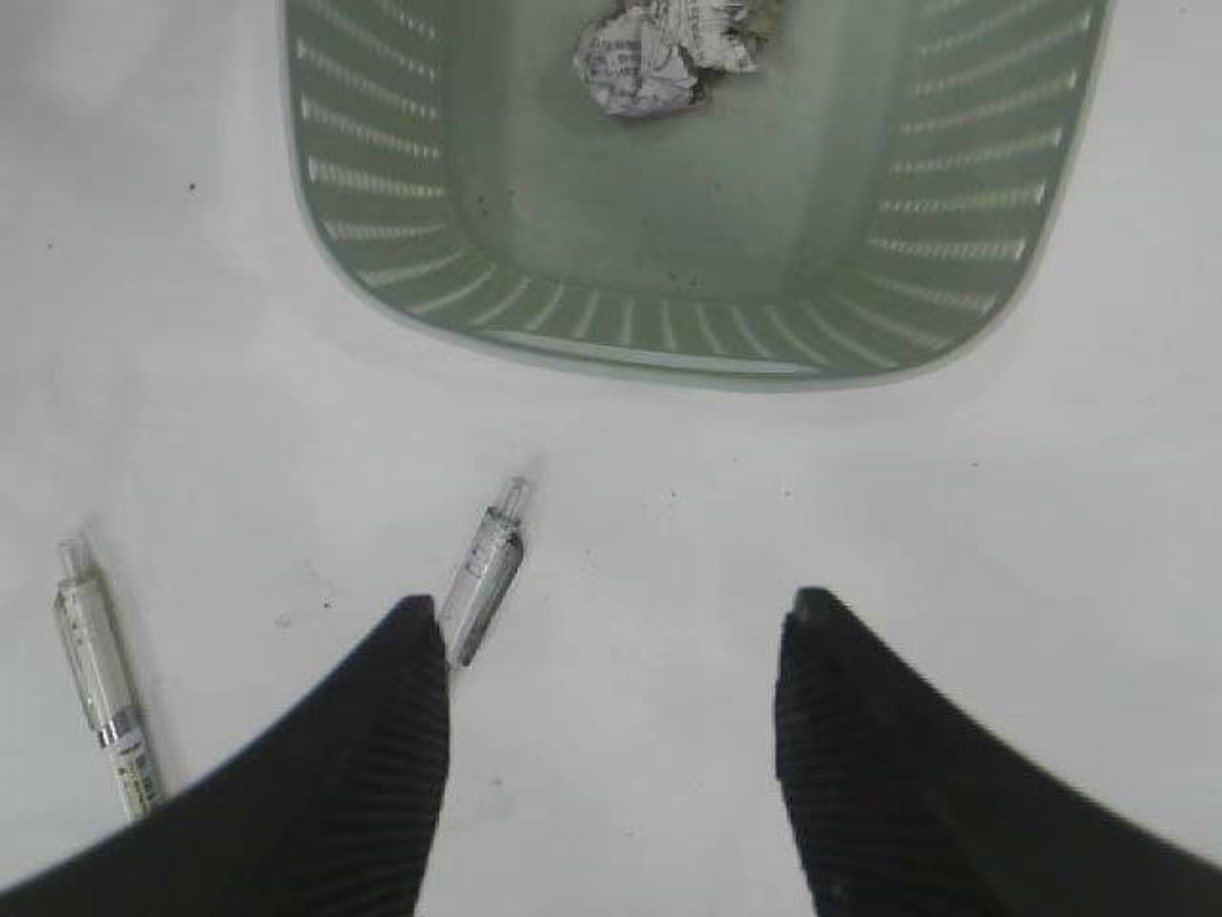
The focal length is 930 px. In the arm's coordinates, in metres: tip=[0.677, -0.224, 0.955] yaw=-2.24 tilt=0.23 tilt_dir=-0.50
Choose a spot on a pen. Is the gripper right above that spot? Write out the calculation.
Pen: pixel (83, 606)
Where the gripper would land: (617, 399)
Gap right in the picture ≈ -0.159 m
Gap up in the picture ≈ -0.060 m
Picture right, in the arm's axes = (cos(yaw), sin(yaw)) = (cos(-2.24), sin(-2.24)) = (-0.620, -0.784)
Picture up, in the arm's axes = (-sin(yaw), cos(yaw)) = (0.784, -0.620)
Move = gap right * picture right + gap up * picture up = -0.159 * (-0.620, -0.784) + (-0.060) * (0.784, -0.620) = (0.052, 0.162) m
New position = tip + move = (0.677, -0.224) + (0.052, 0.162) = (0.729, -0.062) m
Length of the move = sqrt(0.052^2 + 0.162^2) = 0.170 m
Lined up (within 0.02 m)? 0.170 >= 0.02, so no
